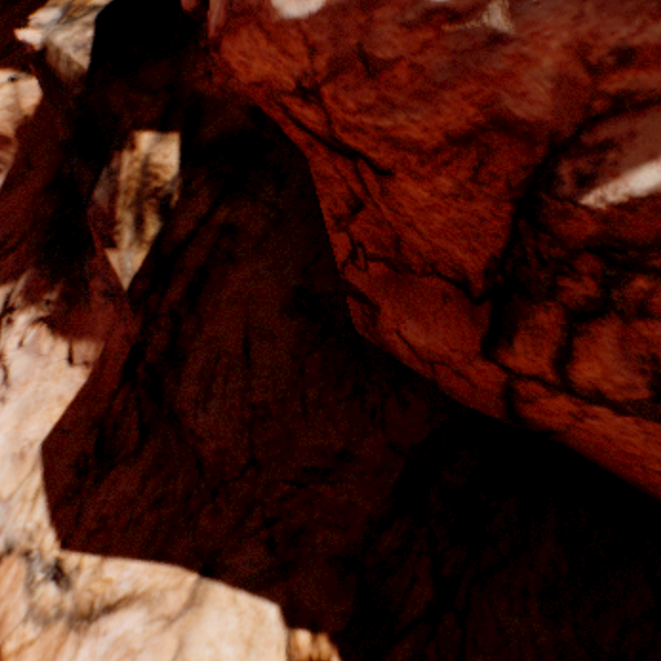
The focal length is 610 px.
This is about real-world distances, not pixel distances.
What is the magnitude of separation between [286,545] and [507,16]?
293 inches

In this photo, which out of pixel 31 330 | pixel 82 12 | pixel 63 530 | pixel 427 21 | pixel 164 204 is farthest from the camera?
pixel 31 330

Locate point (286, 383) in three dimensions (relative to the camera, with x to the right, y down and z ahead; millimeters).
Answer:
(-689, 811, 10307)

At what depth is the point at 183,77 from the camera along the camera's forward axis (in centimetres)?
1201

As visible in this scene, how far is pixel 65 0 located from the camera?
14.0 m

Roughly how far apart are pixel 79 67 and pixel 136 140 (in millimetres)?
2365

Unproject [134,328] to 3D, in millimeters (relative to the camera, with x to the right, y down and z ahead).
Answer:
(-3729, -123, 12074)

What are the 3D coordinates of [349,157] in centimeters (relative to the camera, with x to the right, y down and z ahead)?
(26, -231, 779)

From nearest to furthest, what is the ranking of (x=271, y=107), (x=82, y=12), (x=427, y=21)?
1. (x=427, y=21)
2. (x=271, y=107)
3. (x=82, y=12)

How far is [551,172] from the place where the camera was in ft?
17.7

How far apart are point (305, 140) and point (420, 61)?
9.88 ft

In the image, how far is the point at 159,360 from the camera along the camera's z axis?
11427 mm

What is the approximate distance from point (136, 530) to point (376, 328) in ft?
16.3

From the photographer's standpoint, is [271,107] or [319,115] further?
[271,107]

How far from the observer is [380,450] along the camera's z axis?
931cm

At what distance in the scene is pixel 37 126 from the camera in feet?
54.3

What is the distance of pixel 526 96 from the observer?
5376 mm

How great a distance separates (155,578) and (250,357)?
11.6ft

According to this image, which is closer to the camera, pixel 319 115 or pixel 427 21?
pixel 427 21

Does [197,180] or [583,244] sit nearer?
[583,244]

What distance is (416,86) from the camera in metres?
5.86

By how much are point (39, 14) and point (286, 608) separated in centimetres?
1366

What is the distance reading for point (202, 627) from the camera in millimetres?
8838
